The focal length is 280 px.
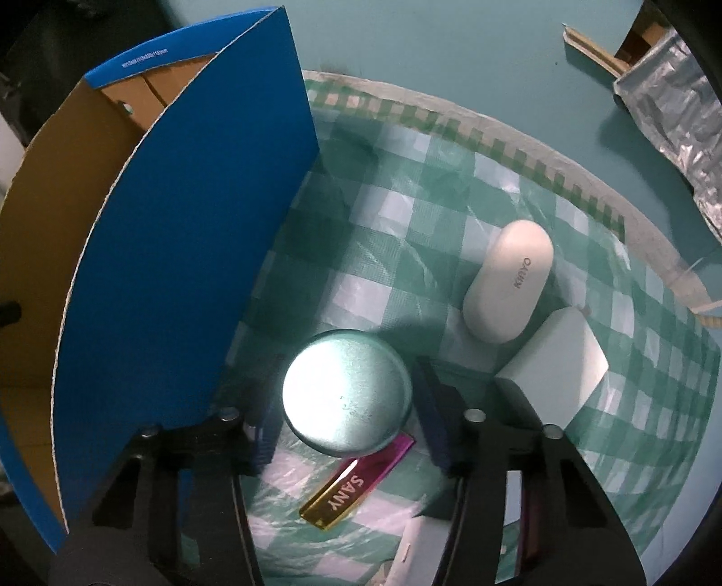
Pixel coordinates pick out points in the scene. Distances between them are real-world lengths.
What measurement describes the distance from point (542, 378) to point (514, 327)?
0.031 meters

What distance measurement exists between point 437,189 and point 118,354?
0.604 ft

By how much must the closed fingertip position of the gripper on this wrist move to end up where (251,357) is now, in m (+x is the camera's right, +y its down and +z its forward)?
(-0.058, 0.001, 0.020)

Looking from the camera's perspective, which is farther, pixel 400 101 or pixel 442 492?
pixel 400 101

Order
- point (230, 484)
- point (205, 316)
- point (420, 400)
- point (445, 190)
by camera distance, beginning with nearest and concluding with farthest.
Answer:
1. point (230, 484)
2. point (420, 400)
3. point (205, 316)
4. point (445, 190)

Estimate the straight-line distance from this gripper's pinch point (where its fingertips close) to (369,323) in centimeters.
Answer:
3.0

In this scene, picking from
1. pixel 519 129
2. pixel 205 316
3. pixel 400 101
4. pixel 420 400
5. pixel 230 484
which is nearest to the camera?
pixel 230 484

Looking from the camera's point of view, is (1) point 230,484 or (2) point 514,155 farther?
(2) point 514,155

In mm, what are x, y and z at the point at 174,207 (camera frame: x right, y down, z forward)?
(-58, -28, 76)

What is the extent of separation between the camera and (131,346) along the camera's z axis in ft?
0.237

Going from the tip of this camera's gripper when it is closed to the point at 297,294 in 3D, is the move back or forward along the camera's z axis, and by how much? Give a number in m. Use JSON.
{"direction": "forward", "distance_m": 0.026}

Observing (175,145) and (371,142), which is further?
(371,142)

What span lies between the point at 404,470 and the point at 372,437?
7.8cm

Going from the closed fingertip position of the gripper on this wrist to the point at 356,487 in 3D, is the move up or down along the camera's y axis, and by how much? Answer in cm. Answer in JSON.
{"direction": "down", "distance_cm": 6.6}

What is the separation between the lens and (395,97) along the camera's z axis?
0.561 meters

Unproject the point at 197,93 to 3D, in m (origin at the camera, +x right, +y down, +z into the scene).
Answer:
(-0.048, -0.062, 0.061)

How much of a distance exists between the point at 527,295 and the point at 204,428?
148 millimetres

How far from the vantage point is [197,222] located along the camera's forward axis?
0.298 feet

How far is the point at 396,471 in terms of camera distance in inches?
5.13

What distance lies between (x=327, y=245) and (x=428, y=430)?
0.114 metres

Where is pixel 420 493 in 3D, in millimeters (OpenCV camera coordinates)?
(41, 116, 126)

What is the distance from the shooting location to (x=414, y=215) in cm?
16.0

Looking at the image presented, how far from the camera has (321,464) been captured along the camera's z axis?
134 millimetres

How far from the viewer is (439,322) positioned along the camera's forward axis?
147 millimetres

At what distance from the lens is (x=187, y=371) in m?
0.114

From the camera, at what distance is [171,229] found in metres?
0.078

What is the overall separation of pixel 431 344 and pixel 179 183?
0.138 m
